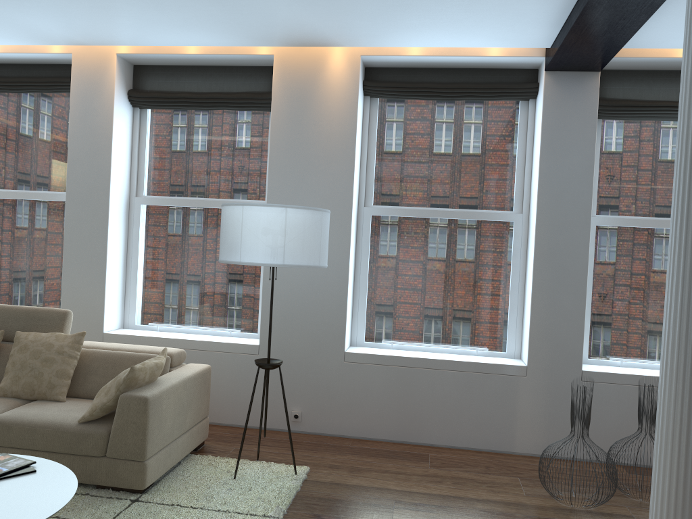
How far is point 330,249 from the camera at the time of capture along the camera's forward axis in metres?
4.73

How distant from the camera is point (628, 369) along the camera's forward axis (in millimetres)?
4614

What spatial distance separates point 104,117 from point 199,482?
3085mm

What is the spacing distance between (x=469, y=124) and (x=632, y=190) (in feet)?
4.58

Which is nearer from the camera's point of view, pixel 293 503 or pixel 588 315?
pixel 293 503

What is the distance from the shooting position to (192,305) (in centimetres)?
525

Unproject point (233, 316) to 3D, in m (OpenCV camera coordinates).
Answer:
(-0.98, 0.50, 5.20)

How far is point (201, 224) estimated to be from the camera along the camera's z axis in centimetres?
523

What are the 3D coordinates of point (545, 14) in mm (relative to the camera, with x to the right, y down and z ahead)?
(1233, -1513, 3701)

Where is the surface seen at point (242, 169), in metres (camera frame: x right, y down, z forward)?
(-0.90, -0.78, 5.21)

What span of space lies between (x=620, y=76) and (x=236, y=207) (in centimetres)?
320

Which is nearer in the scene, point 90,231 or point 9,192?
point 90,231

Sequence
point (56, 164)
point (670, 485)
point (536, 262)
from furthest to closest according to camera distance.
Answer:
point (56, 164), point (536, 262), point (670, 485)

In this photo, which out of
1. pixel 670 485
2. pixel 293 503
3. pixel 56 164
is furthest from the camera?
pixel 56 164

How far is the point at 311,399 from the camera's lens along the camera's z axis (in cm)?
476

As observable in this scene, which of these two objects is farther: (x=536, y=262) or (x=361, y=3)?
(x=536, y=262)

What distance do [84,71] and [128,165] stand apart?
837 mm

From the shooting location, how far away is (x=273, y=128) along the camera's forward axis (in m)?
4.78

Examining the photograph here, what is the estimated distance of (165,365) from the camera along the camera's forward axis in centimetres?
407

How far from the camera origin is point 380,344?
501 cm

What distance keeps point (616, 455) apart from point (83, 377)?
3628mm

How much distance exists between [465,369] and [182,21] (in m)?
3.26

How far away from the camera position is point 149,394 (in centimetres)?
345
